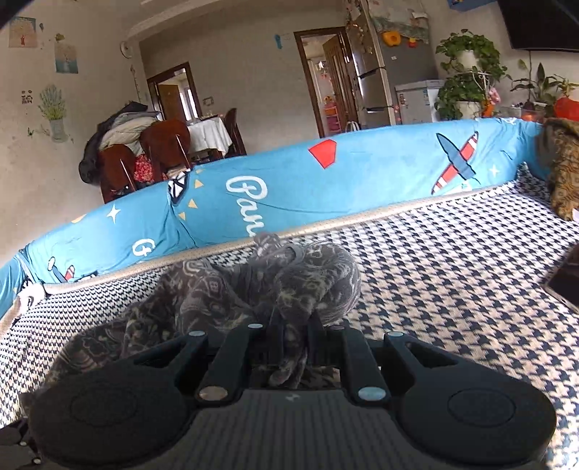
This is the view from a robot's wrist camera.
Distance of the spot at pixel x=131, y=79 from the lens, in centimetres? 217.8cm
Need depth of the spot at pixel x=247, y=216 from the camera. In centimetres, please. 55.5cm
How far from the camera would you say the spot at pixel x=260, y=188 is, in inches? 21.3in
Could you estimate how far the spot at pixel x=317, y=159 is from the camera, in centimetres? 52.5cm
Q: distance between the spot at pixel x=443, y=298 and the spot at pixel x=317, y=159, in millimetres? 364mm
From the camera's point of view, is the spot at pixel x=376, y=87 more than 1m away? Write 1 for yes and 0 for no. 1
